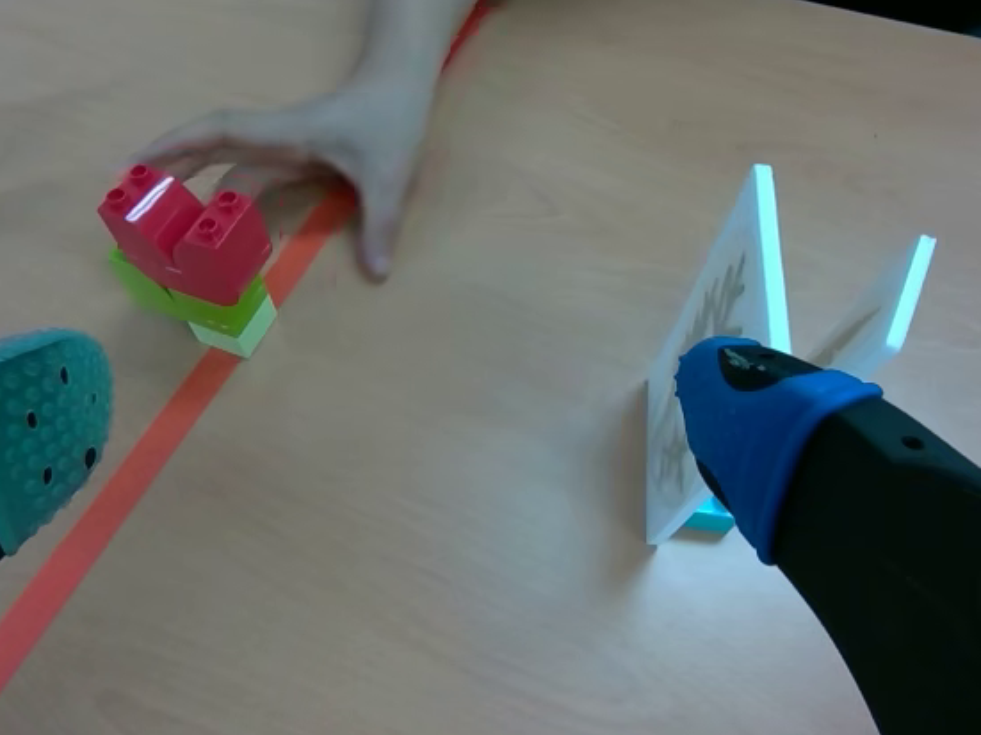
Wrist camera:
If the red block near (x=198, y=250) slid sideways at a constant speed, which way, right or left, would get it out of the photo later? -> Right
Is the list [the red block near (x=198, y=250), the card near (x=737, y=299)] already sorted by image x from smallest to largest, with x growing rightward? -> Yes
